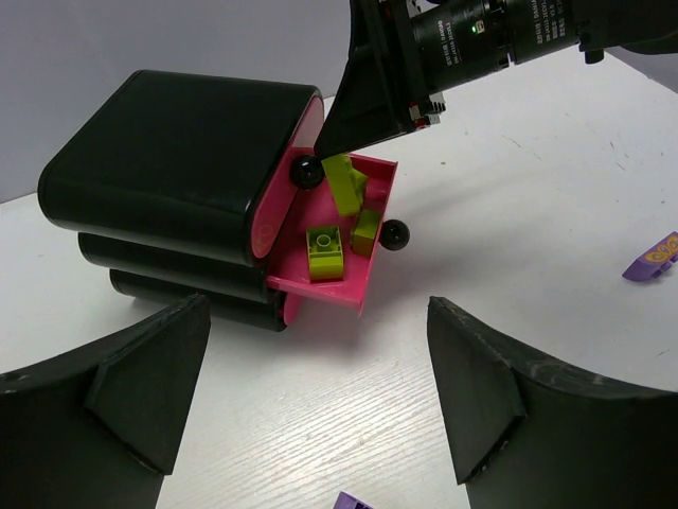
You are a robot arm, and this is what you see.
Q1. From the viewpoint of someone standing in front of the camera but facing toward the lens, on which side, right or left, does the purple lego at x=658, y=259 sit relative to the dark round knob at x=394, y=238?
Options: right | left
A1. left

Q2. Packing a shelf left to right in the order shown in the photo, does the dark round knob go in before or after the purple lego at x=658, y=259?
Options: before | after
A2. before

